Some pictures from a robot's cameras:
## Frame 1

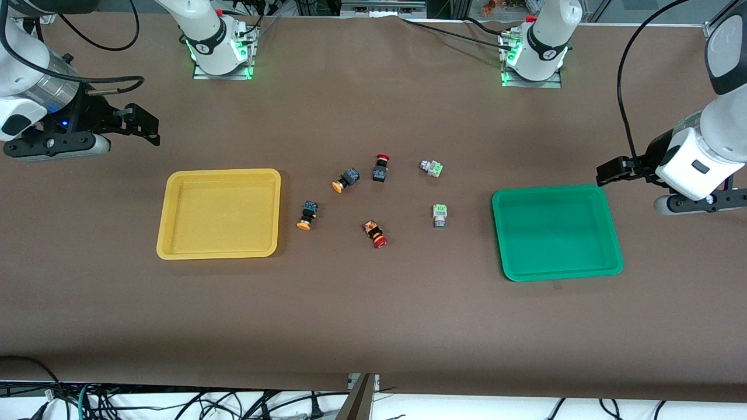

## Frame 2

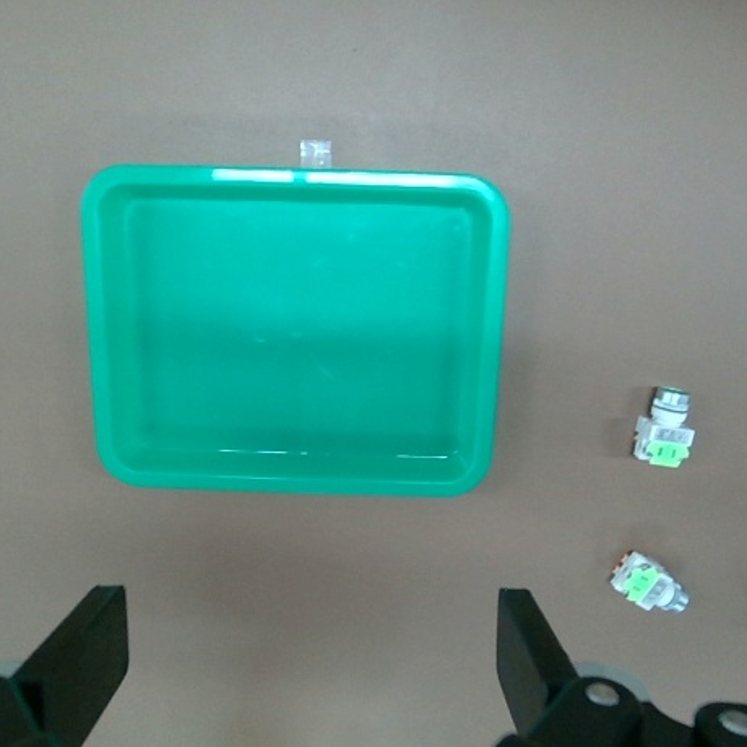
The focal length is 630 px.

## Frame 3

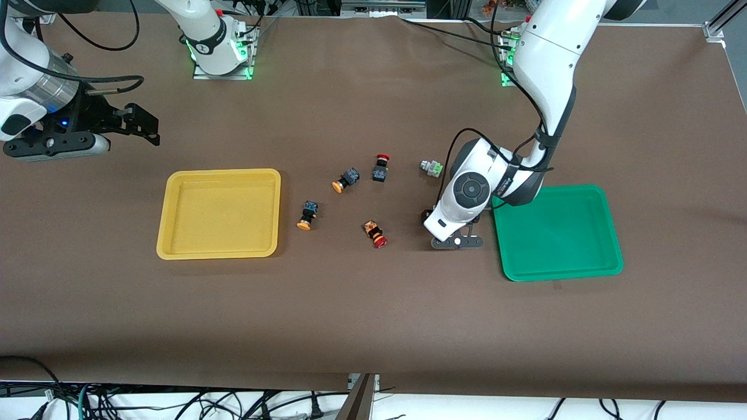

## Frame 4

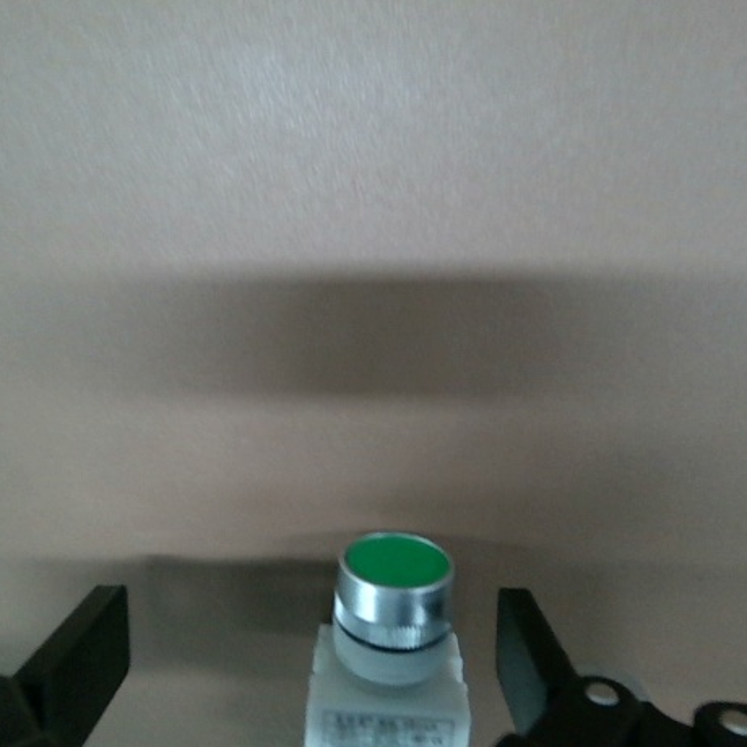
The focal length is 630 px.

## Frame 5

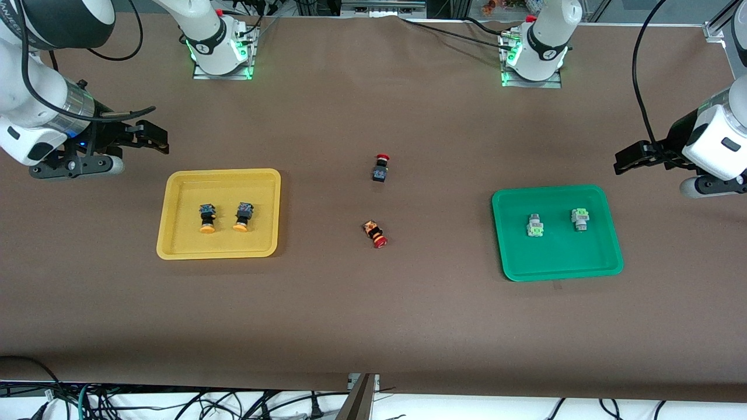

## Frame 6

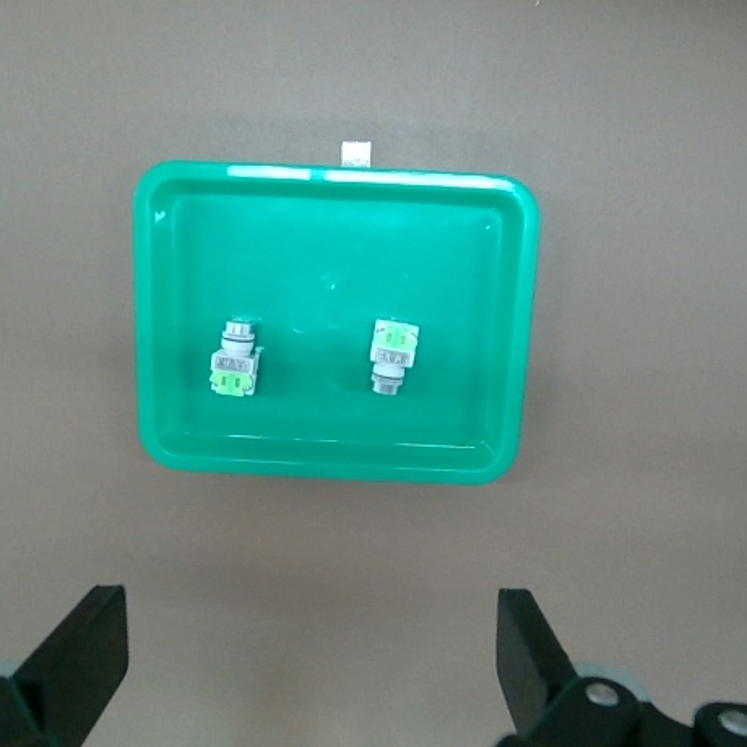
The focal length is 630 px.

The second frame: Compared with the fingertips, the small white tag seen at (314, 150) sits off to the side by 22 millimeters left.
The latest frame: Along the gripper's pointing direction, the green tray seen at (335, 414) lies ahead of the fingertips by 414 millimeters.
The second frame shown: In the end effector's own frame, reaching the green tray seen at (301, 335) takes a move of 35 millimeters left, 54 millimeters up and 378 millimeters forward.
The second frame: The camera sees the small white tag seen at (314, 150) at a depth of 502 millimeters.
